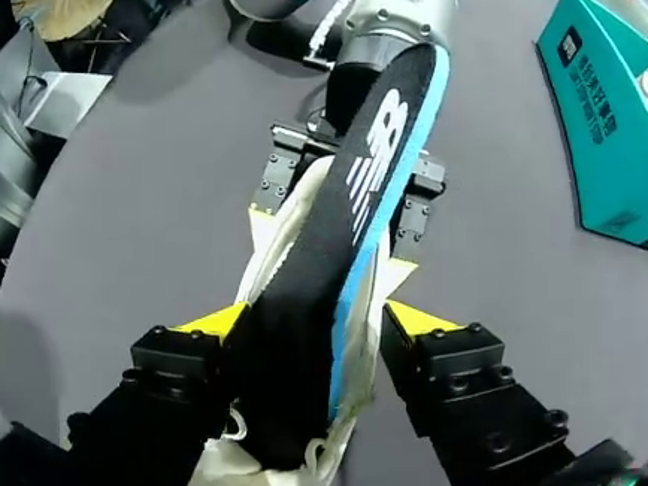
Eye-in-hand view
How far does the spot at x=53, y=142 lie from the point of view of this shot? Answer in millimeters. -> Its depth is about 547 mm.
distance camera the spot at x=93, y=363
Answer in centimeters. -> Looks like 21.6 cm.
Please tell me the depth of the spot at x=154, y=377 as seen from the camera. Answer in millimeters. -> Its depth is about 75 mm.
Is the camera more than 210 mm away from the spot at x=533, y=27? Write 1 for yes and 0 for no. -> 1
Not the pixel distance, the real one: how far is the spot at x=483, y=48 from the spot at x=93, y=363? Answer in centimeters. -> About 61.4 cm apart.
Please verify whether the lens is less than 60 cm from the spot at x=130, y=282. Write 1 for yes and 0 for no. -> 1
